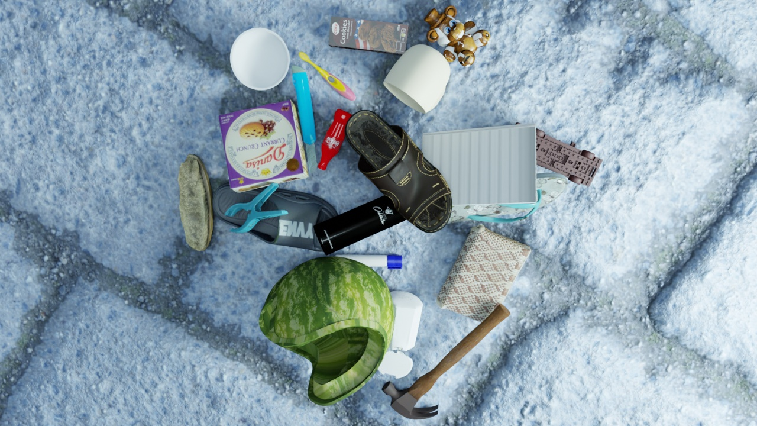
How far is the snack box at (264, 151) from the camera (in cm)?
102.6
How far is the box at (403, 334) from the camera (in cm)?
107.9
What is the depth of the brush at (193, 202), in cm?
107.2
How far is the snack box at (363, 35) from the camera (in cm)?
100.0
